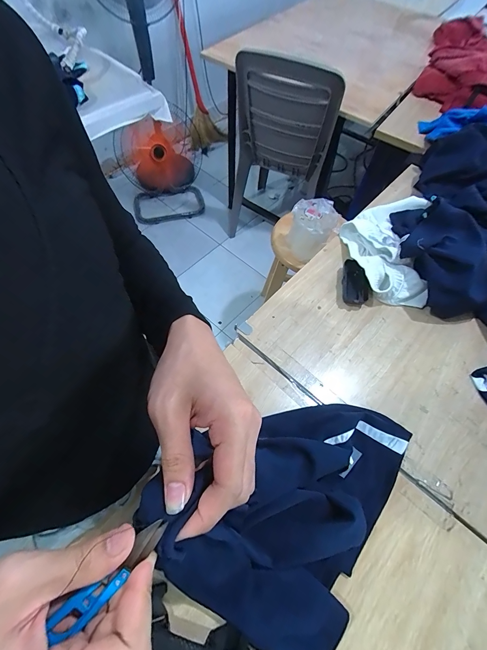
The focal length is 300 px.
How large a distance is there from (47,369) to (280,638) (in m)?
0.43

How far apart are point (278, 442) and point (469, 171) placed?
763 mm

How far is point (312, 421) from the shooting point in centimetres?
49.6

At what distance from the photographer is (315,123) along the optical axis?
3.955ft

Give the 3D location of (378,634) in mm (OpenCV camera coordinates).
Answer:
(177, 407, 392)

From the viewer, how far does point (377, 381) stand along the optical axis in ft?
1.84

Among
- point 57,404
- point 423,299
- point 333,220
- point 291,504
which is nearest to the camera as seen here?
point 57,404

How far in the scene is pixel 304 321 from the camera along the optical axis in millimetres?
612

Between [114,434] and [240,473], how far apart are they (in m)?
0.17

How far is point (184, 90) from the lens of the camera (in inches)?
85.26

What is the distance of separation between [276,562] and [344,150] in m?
2.85

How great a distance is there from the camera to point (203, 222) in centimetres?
196.8

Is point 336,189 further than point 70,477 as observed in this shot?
Yes

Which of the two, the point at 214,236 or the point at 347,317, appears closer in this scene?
the point at 347,317

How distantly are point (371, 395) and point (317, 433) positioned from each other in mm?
143

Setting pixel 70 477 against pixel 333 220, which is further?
pixel 333 220

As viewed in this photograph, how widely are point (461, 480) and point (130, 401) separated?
53.0 centimetres

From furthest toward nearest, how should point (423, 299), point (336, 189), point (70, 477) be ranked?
point (336, 189) → point (423, 299) → point (70, 477)

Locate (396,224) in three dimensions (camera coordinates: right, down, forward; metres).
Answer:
(0.360, -0.237, 0.701)

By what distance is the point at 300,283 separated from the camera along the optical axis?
660 mm

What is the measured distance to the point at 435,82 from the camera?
48.41 inches

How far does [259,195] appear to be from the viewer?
223.4 cm

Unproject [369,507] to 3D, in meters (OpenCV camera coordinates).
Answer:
(0.193, 0.280, 0.458)
